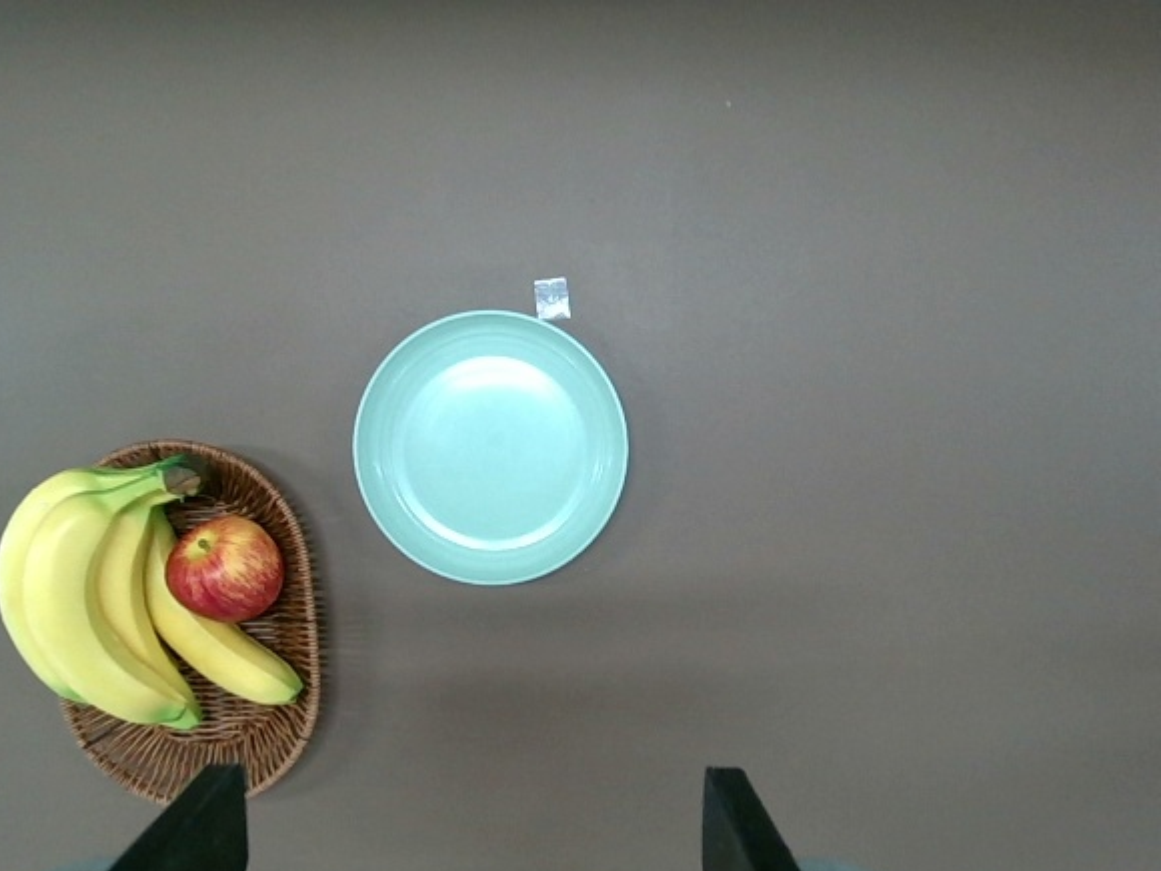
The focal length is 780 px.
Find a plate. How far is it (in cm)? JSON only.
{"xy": [491, 425], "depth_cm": 57.4}
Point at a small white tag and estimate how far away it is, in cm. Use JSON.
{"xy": [549, 291], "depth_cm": 56.6}
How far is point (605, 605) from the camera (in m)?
0.59
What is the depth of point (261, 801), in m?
0.62
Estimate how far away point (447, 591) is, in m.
0.59
